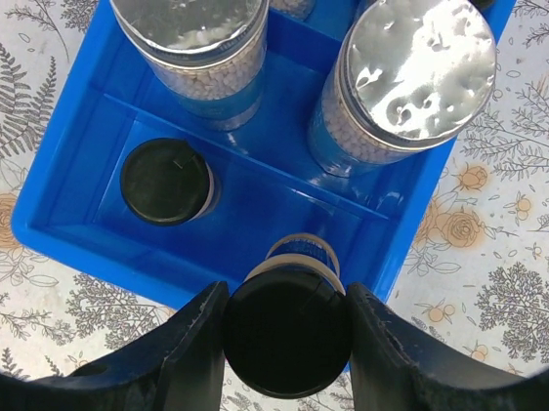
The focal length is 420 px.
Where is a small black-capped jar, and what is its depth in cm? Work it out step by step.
Pixel: (168, 180)
Opposite edges: (142, 143), (189, 220)
Span in the image = sqrt((189 - 142)^2 + (220 - 143)^2) = 90 px
Actual span ≈ 4.1 cm
Distance from the camera = focal length * actual span / span in the image = 420 * 4.1 / 90 = 19.1 cm
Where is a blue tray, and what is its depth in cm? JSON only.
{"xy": [116, 111], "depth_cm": 25.9}
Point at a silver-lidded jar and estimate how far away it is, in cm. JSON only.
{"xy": [407, 90], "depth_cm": 15.2}
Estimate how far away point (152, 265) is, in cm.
24.9
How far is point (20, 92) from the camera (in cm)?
29.3
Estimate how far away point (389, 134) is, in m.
0.156
